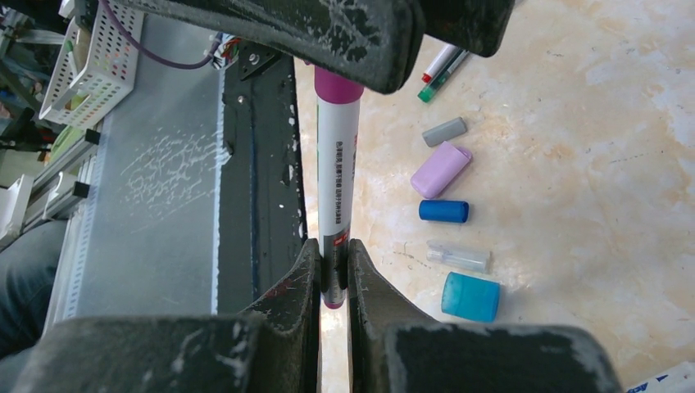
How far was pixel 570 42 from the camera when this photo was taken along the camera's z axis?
236mm

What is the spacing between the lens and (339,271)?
5.01 inches

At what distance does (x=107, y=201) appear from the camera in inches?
23.58

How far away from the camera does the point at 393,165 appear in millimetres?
292

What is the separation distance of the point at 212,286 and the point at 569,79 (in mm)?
366

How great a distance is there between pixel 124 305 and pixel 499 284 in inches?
18.71

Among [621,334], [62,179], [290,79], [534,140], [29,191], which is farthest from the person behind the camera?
[29,191]

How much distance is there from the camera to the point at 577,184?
0.692ft

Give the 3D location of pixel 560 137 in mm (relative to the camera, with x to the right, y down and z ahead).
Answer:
(136, -39, 223)

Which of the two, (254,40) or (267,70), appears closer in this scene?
(254,40)

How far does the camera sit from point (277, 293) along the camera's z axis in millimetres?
89

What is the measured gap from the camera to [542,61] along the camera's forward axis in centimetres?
24.4

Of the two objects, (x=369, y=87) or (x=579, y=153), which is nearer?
(x=369, y=87)

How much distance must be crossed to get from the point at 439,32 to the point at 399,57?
30 millimetres

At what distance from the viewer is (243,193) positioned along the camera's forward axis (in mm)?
389

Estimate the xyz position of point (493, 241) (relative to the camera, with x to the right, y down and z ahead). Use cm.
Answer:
(9.5, 2.8, 23.0)

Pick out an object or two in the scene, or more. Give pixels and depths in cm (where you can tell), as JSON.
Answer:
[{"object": "teal cap", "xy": [470, 297], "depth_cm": 21.5}, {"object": "stubby grey cap", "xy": [445, 132], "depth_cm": 26.3}, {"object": "clear cap", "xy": [457, 256]}, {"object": "fat lilac cap", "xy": [441, 169], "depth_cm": 24.6}, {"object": "white-barrelled marker pen", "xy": [336, 172], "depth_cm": 10.0}, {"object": "dark blue cap", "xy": [443, 211], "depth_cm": 24.0}]

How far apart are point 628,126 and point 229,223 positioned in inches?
13.91
